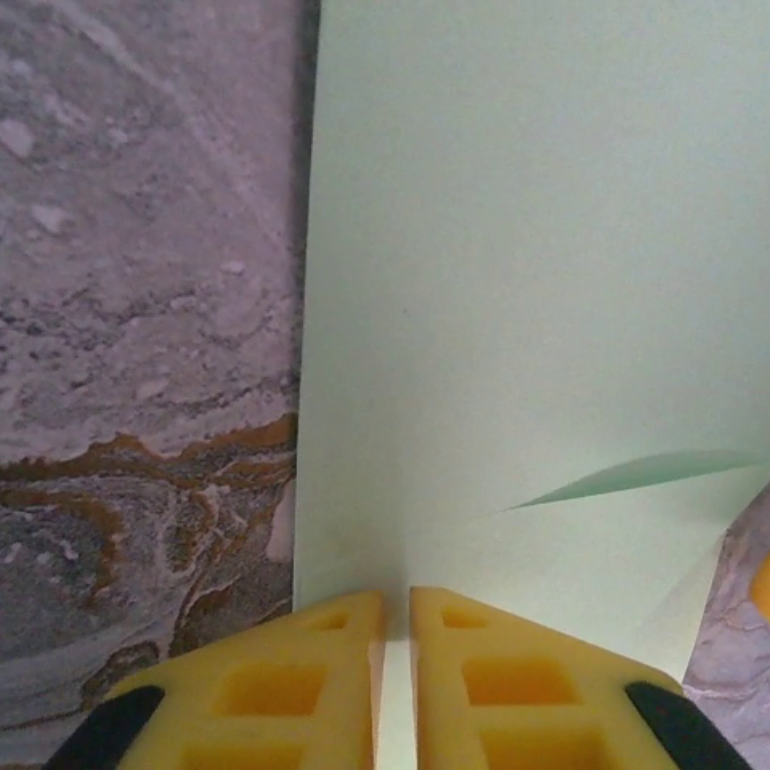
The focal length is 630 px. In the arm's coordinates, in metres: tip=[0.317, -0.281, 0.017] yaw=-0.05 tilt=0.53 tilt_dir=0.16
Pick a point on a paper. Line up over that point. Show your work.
Paper: at (563, 193)
Where the gripper would land: (386, 617)
Offset right in the image ≈ 0.025 m
Offset up in the image ≈ 0.060 m
Image right, in the arm's axes = (cos(yaw), sin(yaw)) = (cos(-0.05), sin(-0.05)) = (0.999, -0.050)
Image up, in the arm's axes = (-sin(yaw), cos(yaw)) = (0.050, 0.999)
Move = offset right × image right + offset up × image up = 0.025 × (0.999, -0.050) + 0.060 × (0.050, 0.999) = (0.028, 0.059) m
Target = tip + move = (0.317, -0.281) + (0.028, 0.059) = (0.345, -0.222) m
Distance to move = √(0.028² + 0.059²) = 0.065 m
Already lined up (within 0.02 m)? 0.065 ≥ 0.02, so no
